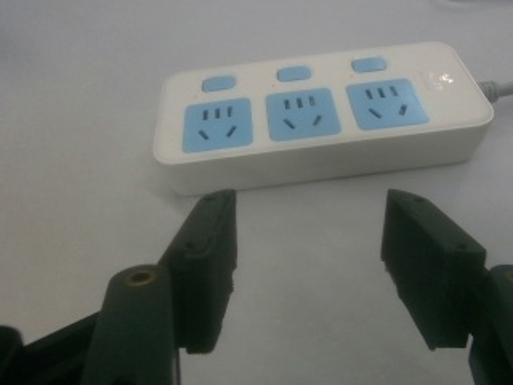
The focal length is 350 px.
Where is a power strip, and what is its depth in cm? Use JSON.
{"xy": [343, 114], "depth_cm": 17.1}
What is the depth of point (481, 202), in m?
0.171
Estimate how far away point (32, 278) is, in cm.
16.6
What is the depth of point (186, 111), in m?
0.181
